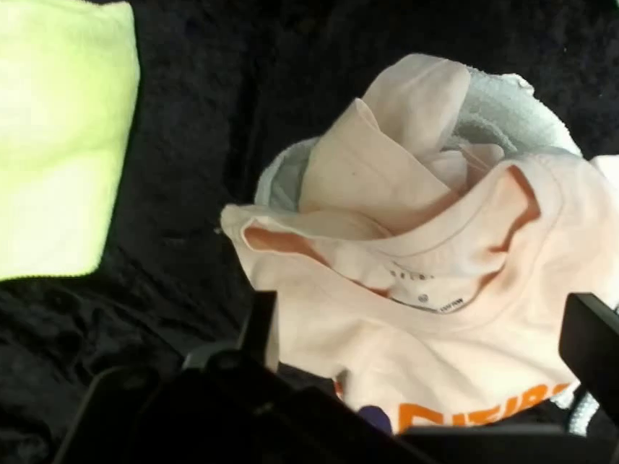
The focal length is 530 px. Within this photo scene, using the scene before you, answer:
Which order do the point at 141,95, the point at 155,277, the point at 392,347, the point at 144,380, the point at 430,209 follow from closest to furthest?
the point at 144,380 → the point at 430,209 → the point at 392,347 → the point at 141,95 → the point at 155,277

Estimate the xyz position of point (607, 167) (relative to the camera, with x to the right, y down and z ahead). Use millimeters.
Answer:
(188, -41, 331)

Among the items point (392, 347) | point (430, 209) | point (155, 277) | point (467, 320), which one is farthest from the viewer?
point (155, 277)

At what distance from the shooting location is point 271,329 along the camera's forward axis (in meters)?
0.13

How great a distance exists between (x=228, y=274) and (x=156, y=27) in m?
0.17

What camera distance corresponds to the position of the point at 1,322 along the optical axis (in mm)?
345

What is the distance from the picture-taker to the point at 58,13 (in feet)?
0.92

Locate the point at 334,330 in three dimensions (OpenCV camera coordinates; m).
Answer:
(0.015, 0.057, 0.304)

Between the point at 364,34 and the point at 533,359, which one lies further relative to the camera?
the point at 364,34

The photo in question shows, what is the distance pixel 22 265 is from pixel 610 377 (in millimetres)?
312

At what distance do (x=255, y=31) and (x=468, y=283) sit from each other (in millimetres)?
201

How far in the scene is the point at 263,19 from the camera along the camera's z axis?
0.33 metres

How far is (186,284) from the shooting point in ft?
1.20

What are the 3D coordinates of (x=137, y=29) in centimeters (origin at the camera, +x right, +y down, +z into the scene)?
(-10.3, -12.1, 32.2)

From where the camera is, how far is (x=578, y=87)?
1.258 feet

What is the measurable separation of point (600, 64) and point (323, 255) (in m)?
0.26

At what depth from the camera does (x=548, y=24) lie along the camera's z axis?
0.37 meters

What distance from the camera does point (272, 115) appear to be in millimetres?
350

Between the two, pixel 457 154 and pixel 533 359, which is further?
pixel 533 359

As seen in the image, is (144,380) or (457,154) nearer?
(144,380)

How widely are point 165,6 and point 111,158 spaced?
9.7 cm

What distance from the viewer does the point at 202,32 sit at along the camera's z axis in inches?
12.92

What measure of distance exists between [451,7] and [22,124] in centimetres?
27.1
